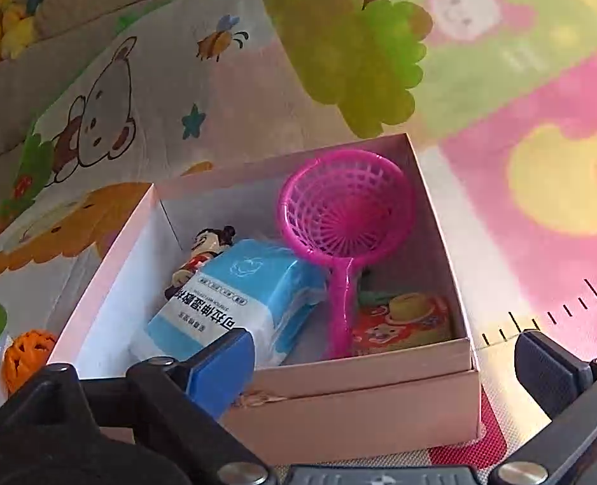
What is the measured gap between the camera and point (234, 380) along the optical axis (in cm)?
12.1

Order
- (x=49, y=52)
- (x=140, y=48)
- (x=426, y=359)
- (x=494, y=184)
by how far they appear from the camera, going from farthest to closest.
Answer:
(x=49, y=52) > (x=140, y=48) > (x=494, y=184) > (x=426, y=359)

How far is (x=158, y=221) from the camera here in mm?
350

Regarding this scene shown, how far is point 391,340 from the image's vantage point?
0.688ft

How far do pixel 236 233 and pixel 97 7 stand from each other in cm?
112.5

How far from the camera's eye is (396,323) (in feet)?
0.713

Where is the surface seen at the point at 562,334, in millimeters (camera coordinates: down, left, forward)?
(51, -138, 220)

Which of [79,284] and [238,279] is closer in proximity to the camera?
[238,279]

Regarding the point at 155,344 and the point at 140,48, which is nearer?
the point at 155,344

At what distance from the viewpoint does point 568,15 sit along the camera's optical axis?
35.0 cm

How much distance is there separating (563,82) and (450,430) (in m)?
0.307

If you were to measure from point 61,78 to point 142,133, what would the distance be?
0.817m

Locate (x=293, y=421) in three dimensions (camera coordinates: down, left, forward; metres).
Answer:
(0.072, 0.004, 0.182)

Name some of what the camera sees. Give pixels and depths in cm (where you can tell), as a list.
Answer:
- magenta net scoop (345, 212)
- flat orange toy (402, 321): 21.7 cm
- pink cardboard box (351, 397): 17.2 cm
- blue tissue pack (249, 295): 24.7 cm

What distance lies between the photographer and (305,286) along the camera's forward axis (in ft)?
0.869

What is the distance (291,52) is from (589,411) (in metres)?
0.497

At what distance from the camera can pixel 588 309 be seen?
0.728 ft

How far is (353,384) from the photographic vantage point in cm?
17.0
